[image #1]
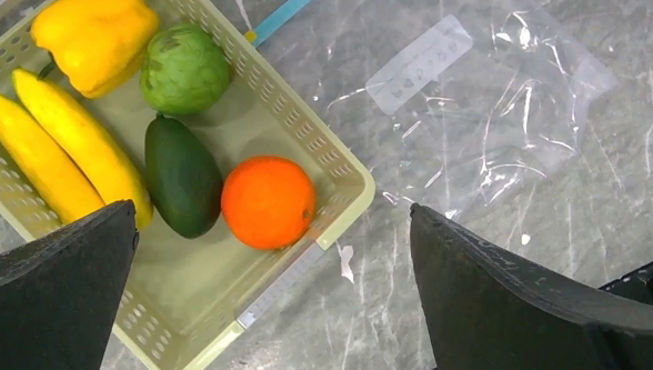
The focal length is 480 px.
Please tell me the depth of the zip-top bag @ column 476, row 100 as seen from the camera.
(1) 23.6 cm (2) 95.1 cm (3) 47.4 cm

(3) 47.4 cm

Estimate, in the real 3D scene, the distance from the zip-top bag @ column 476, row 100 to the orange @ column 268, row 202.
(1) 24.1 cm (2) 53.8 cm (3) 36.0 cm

(1) 24.1 cm

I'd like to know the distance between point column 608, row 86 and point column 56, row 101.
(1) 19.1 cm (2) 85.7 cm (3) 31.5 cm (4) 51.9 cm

(4) 51.9 cm

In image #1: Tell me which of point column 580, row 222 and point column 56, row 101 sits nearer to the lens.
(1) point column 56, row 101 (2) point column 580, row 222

(1) point column 56, row 101

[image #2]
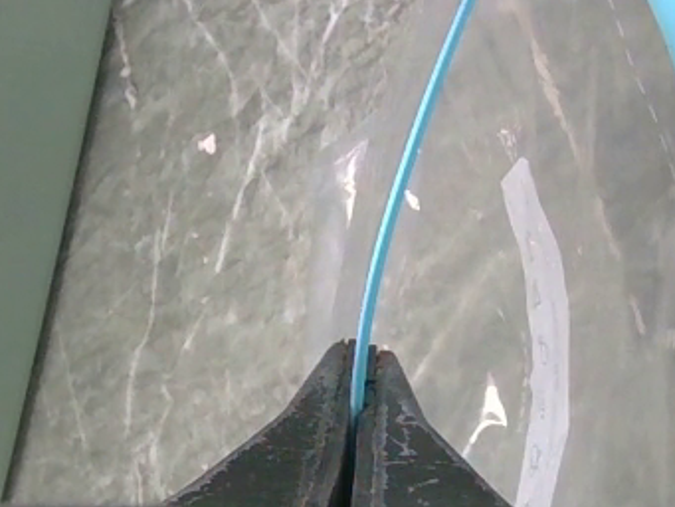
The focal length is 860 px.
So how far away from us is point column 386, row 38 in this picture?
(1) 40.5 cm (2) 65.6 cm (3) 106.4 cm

(1) 40.5 cm

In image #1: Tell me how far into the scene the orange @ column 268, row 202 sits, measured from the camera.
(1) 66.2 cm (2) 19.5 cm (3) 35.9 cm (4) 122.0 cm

(3) 35.9 cm

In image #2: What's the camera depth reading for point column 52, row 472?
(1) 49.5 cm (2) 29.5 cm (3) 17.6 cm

(1) 49.5 cm

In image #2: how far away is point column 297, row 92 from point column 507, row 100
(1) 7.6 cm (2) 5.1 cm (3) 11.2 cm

(3) 11.2 cm

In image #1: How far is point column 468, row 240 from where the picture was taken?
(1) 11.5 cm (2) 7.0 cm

(1) 11.5 cm

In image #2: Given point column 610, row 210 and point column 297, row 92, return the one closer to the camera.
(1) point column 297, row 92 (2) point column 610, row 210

(2) point column 610, row 210

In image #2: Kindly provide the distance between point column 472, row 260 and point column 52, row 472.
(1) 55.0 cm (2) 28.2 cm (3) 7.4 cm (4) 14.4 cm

(2) 28.2 cm

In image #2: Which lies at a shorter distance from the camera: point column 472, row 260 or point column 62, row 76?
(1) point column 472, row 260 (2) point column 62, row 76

(1) point column 472, row 260

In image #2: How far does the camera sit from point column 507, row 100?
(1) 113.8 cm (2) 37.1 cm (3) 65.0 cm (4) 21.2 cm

(2) 37.1 cm

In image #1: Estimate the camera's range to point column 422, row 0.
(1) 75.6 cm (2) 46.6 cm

(2) 46.6 cm

